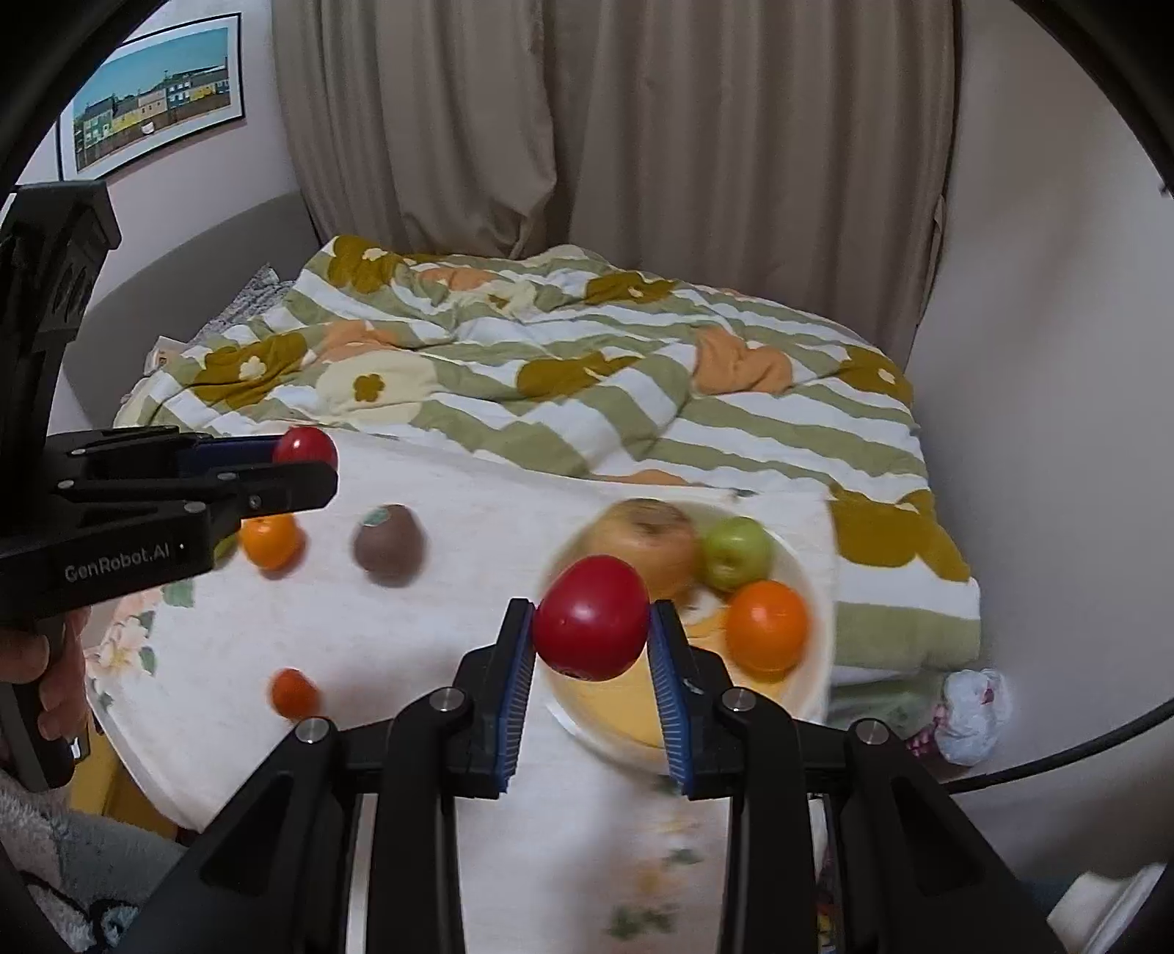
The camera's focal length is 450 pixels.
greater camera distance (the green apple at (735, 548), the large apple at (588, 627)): The green apple.
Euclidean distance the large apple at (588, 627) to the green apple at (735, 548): 206 mm.
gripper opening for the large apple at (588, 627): 27 mm.
